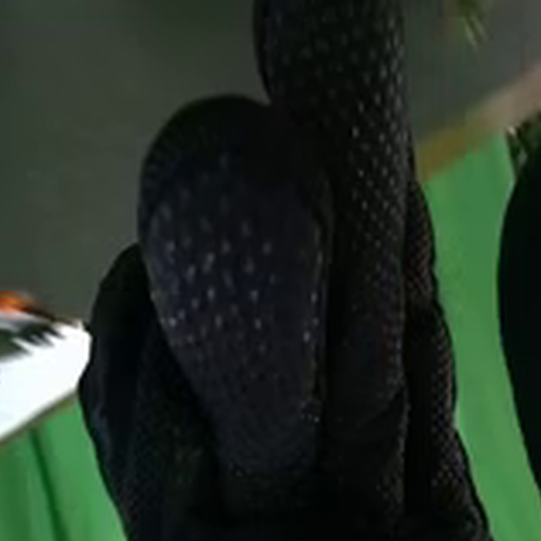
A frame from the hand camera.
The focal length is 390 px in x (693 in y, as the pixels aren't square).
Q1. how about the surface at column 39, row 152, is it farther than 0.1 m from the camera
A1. yes

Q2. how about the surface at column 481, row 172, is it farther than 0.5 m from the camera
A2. yes

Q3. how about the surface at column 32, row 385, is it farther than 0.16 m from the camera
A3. yes

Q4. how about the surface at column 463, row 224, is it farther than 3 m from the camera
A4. no

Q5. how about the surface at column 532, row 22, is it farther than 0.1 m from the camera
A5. yes

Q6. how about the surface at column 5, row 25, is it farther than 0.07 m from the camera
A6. yes

